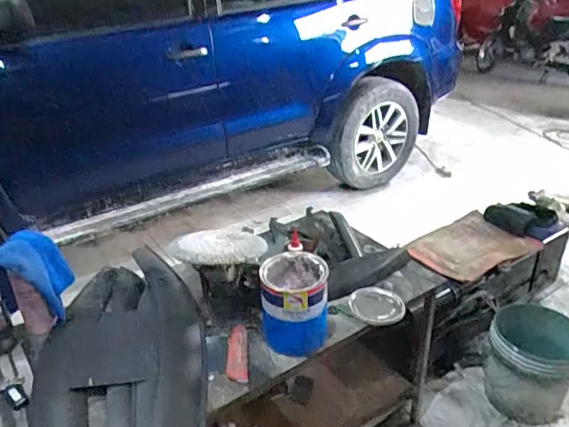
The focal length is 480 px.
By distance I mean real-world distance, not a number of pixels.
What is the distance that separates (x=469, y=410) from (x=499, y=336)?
0.35m

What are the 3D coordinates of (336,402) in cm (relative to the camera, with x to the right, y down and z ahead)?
(20.1, 73.4, 187.2)

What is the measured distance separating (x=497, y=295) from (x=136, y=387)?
168.3 centimetres

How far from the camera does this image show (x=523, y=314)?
1.85 meters

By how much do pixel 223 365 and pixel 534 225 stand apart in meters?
1.89

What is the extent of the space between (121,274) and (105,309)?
0.20m

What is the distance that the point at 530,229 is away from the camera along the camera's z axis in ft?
7.95

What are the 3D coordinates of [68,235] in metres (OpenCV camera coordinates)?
(-1.209, 0.124, 2.678)

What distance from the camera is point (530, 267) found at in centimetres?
243.4

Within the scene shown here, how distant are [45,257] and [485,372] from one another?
69.25 inches

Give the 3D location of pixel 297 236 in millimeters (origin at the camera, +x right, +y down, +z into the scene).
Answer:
(41, 75, 1580)

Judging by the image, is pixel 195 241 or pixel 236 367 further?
pixel 195 241

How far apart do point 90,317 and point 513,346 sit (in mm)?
1470

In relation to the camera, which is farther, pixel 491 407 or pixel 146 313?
pixel 491 407

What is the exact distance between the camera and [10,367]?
4.188 feet

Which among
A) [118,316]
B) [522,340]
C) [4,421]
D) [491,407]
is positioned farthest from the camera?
[491,407]

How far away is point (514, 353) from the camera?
1762 mm

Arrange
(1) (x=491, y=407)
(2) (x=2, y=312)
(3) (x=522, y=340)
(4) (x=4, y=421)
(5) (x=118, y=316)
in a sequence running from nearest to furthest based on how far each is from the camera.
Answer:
(4) (x=4, y=421) < (2) (x=2, y=312) < (5) (x=118, y=316) < (3) (x=522, y=340) < (1) (x=491, y=407)

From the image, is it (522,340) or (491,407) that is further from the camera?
(491,407)

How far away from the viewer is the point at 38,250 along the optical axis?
127.8 cm

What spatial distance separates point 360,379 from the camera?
1.87m

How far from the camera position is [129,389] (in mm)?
1135

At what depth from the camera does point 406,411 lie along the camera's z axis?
71.79 inches
